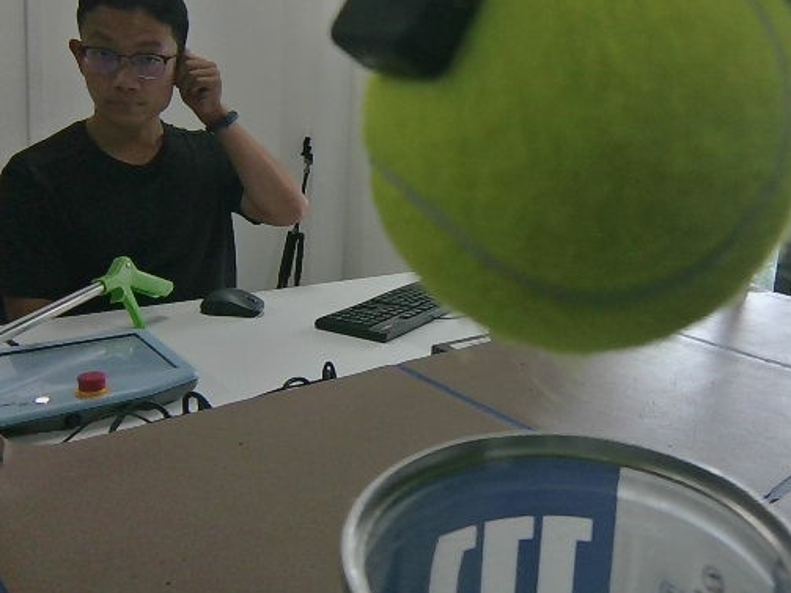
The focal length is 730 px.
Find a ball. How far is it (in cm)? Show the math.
Pixel: (603, 167)
Endpoints: (478, 13), (751, 274)
Size in pixels = √((751 - 478)² + (274 - 13)²) = 378 px
True size ≈ 8.7 cm
Depth = focal length × true size / size in pixels = 730 × 8.7 / 378 = 16.8 cm
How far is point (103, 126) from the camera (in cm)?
121.5
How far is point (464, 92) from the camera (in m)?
0.165
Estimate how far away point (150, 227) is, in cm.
128.7
